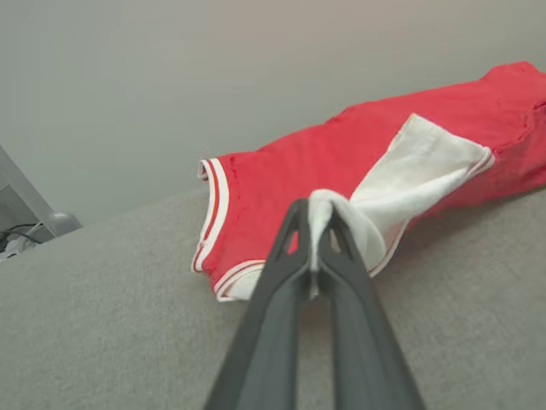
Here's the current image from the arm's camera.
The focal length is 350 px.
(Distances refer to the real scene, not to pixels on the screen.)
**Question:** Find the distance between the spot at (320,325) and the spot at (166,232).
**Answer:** 6.7 inches.

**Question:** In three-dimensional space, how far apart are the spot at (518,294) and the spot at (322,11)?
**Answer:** 17.8 inches.

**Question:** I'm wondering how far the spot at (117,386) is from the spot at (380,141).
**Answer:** 10.8 inches.

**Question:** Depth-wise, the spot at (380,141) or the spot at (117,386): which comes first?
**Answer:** The spot at (117,386).

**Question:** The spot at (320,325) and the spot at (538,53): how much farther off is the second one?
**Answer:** 15.6 inches.

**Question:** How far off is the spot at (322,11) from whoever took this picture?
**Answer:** 19.2 inches.

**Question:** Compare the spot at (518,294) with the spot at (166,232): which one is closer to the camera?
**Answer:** The spot at (518,294).

